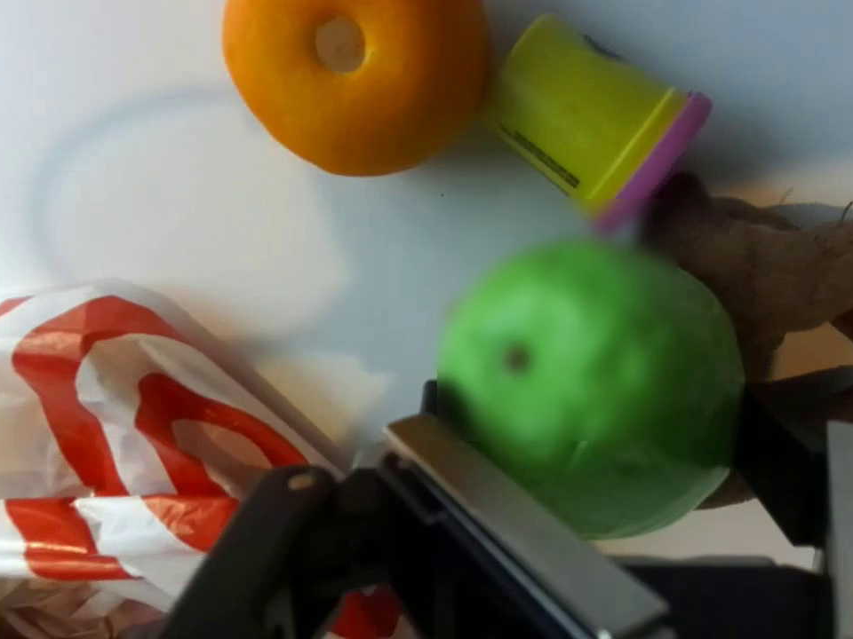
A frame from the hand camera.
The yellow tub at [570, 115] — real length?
57 millimetres

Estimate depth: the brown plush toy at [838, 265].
172 millimetres

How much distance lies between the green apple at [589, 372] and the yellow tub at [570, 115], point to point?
89 millimetres

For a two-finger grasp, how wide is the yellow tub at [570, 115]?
38 millimetres

